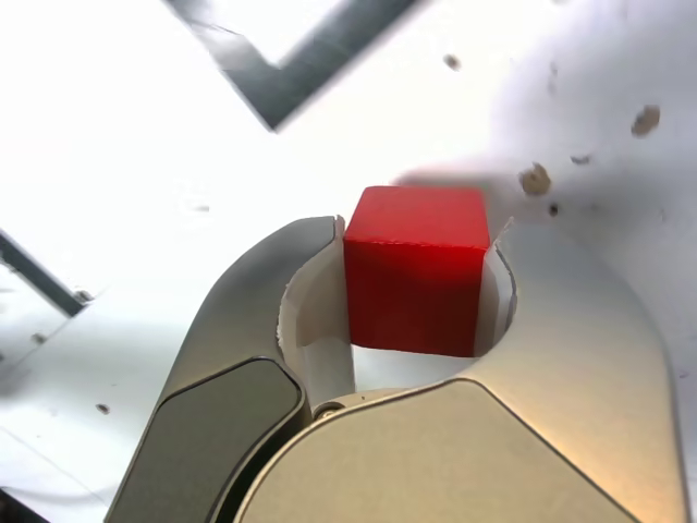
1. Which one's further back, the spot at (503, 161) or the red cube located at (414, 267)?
The spot at (503, 161) sits farther back.
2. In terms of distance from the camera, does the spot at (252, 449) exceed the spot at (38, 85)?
No.
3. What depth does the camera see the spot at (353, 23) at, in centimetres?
Somewhere near 15.1 centimeters.
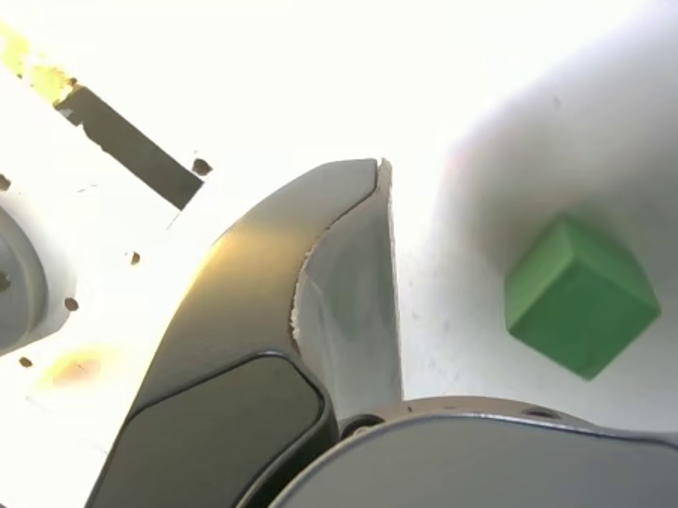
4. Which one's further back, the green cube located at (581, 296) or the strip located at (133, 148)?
The strip sits farther back.
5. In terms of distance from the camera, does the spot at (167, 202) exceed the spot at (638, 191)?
Yes.
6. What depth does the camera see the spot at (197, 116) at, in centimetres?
Somewhere near 24.8 centimeters.
